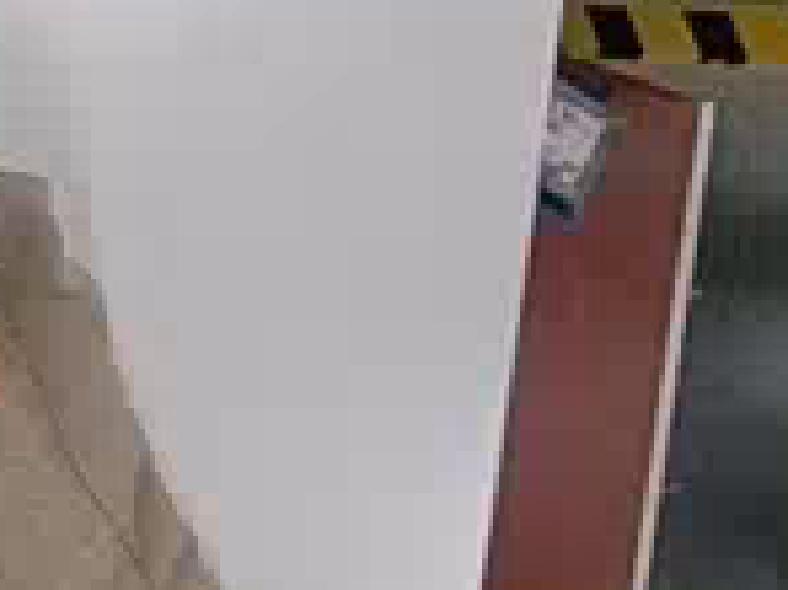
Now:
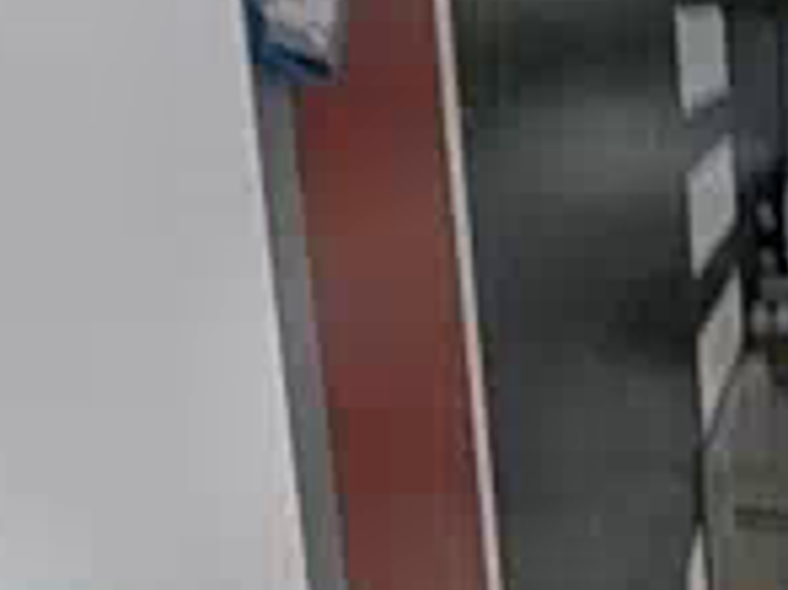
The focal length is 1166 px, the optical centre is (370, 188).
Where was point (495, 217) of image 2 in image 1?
[702, 409]
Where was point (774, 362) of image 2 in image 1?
out of view
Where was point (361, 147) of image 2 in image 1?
[581, 300]
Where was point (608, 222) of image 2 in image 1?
out of view
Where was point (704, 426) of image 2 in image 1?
out of view
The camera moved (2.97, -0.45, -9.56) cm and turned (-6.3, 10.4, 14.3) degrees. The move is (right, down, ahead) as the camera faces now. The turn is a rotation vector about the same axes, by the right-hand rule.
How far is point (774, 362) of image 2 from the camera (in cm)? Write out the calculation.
Match in image 1: out of view, so can't triangulate
Depth by eye: about 876.2 cm
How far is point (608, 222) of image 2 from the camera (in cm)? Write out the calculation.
Match in image 1: out of view, so can't triangulate
Depth by eye: about 480.2 cm
